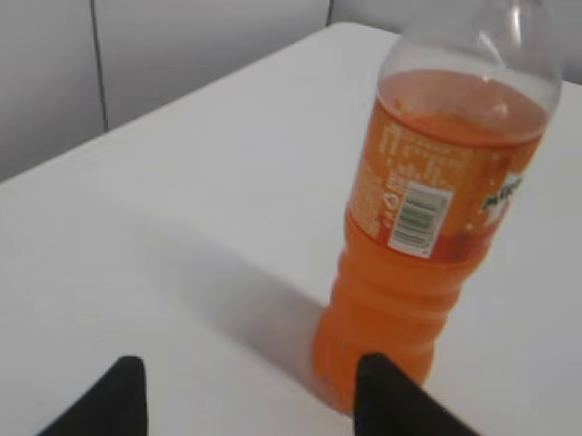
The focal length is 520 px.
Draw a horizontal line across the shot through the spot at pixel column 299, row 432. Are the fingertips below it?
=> No
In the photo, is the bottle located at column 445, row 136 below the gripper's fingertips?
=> No
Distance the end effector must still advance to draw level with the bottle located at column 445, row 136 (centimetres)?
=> 8 cm
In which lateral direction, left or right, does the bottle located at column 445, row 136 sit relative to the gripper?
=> Right
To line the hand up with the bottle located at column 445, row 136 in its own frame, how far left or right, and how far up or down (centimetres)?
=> Right by 7 cm; up by 4 cm
